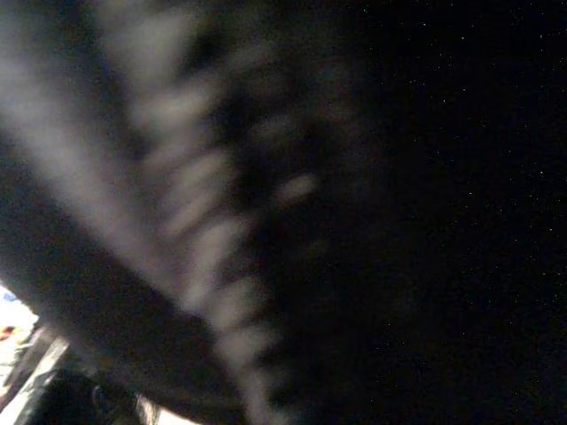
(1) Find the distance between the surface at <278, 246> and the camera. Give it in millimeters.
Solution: about 75 millimetres
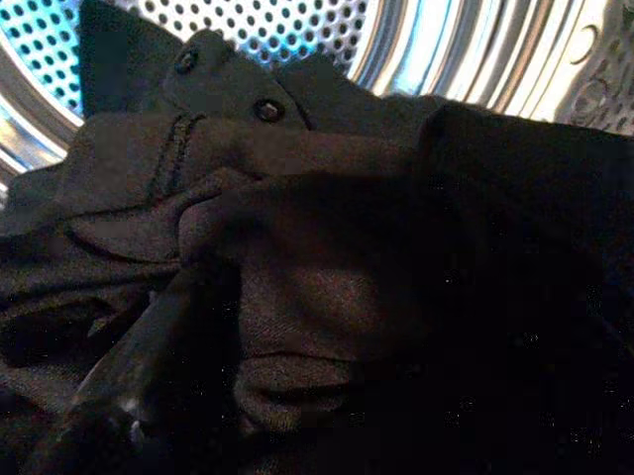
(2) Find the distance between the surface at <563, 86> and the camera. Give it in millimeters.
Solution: about 298 millimetres
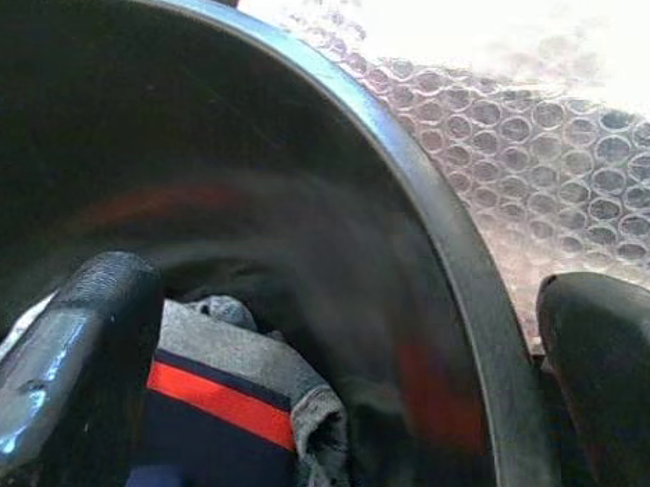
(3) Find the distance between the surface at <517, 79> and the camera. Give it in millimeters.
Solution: about 150 millimetres
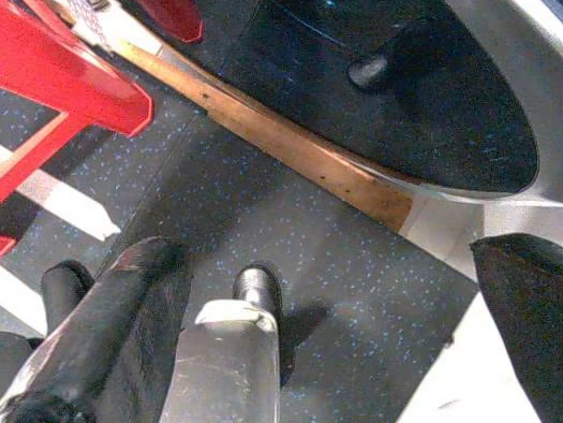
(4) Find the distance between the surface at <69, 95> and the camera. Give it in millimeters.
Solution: about 438 millimetres
